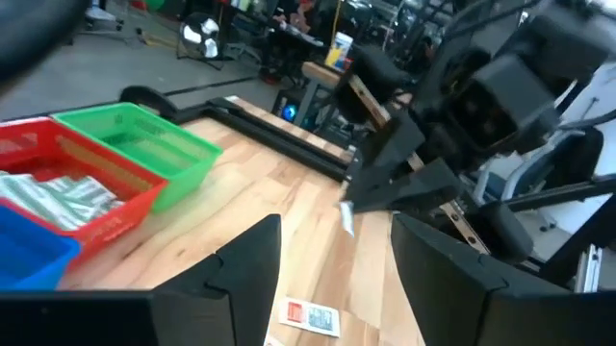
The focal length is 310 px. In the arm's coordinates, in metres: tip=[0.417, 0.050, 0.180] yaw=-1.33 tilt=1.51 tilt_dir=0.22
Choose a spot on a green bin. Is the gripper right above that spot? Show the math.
Green bin: at (118, 125)
Where the gripper would land: below the image
Error right in the image ≈ -0.237 m
Error up in the image ≈ 0.311 m
Image right, in the arm's axes = (cos(yaw), sin(yaw)) = (cos(-1.33), sin(-1.33)) = (0.238, -0.971)
Image up, in the arm's axes = (-sin(yaw), cos(yaw)) = (0.971, 0.238)
Move = error right × image right + error up × image up = -0.237 × (0.238, -0.971) + 0.311 × (0.971, 0.238) = (0.246, 0.304) m
Goal = tip + move = (0.417, 0.050) + (0.246, 0.304) = (0.663, 0.354) m
Distance to move = √(0.246² + 0.304²) = 0.391 m
Lined up (within 0.02 m)? 0.391 ≥ 0.02, so no
